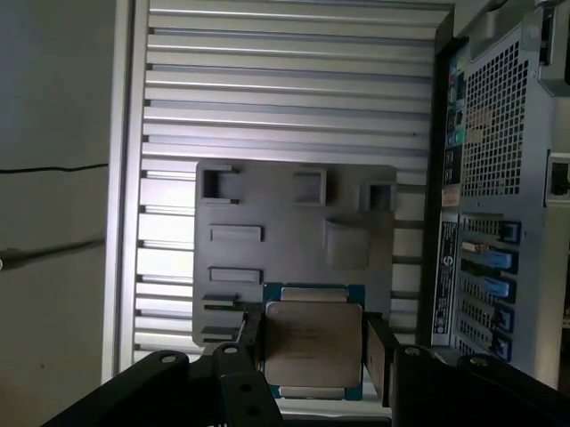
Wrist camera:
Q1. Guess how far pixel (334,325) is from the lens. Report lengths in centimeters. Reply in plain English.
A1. In this image, the depth of pixel (334,325) is roughly 15 cm.

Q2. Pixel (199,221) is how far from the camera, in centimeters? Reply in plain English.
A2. Pixel (199,221) lies at roughly 39 cm from the camera.

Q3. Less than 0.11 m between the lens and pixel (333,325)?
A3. No

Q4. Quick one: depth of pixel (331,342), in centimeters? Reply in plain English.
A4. Seen from the camera, pixel (331,342) lies at a depth of 15 cm.

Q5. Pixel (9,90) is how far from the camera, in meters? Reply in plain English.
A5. Looking through the camera, pixel (9,90) is about 1.25 m away.

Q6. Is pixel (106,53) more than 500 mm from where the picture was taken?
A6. Yes

